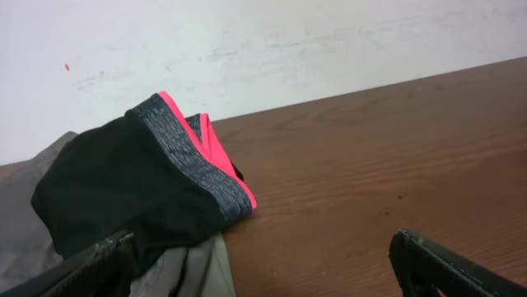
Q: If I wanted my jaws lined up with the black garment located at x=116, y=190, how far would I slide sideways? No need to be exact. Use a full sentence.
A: The side-to-side move that centers the gripper on the black garment located at x=116, y=190 is 136 mm left.
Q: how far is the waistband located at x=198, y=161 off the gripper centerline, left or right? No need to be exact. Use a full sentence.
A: The left/right displacement of the waistband located at x=198, y=161 relative to the tool tip is 75 mm left.
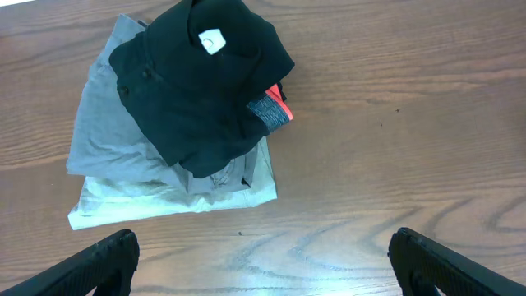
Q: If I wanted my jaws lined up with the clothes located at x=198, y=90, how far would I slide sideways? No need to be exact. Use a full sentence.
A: The side-to-side move that centers the gripper on the clothes located at x=198, y=90 is 85 mm left.
